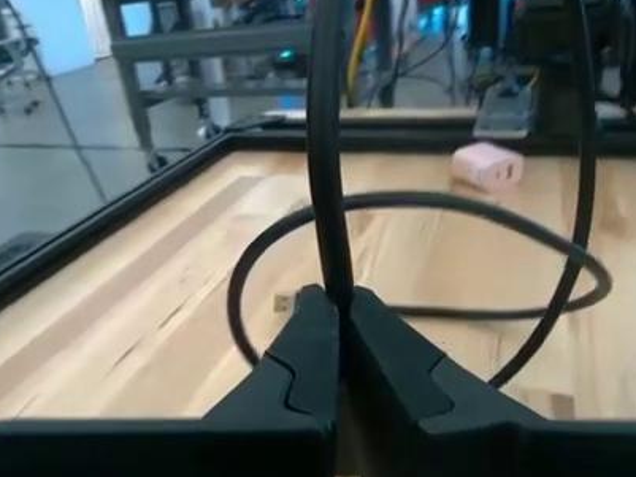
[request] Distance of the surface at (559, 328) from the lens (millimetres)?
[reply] 212
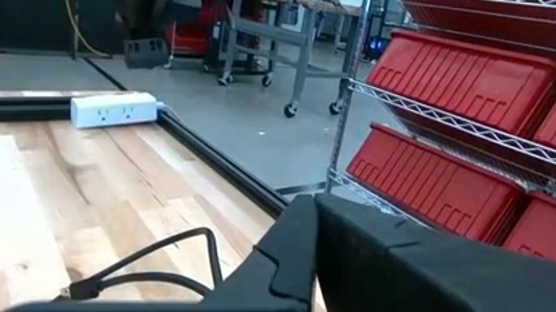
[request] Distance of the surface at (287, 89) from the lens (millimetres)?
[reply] 4537
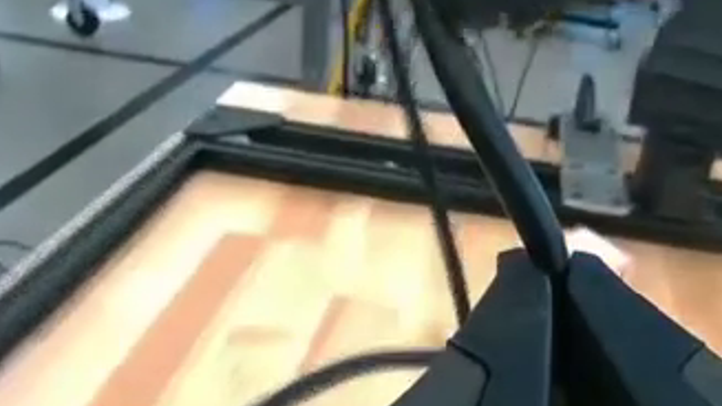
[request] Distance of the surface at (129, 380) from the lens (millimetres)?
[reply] 386
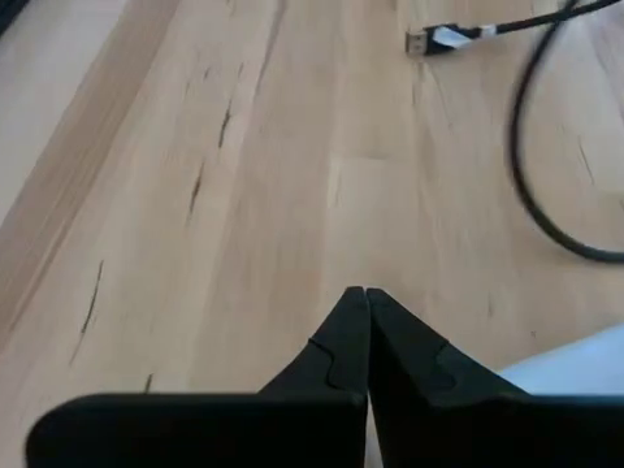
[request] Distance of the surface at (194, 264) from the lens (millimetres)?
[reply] 173
